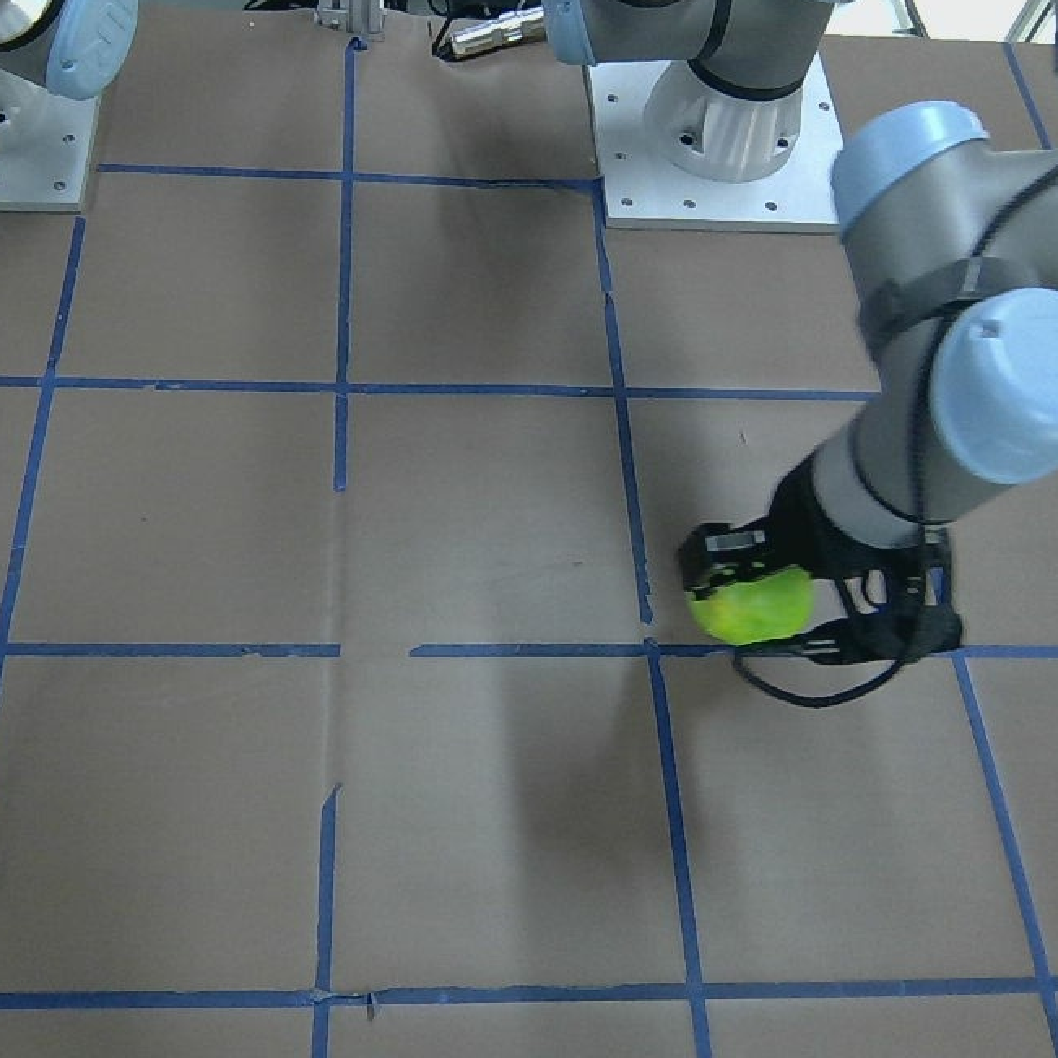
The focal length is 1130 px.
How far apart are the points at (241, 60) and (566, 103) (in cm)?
33.6
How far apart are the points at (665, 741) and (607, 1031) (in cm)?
20.0
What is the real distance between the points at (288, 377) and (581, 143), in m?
0.402
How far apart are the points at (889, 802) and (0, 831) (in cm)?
62.5
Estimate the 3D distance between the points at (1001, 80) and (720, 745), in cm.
83.1
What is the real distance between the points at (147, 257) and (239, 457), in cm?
23.1
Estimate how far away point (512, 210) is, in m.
1.083
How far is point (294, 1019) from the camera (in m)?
0.726
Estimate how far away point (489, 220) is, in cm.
107.9
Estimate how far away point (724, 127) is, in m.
1.061
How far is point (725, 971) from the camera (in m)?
0.750
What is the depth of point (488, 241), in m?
1.059
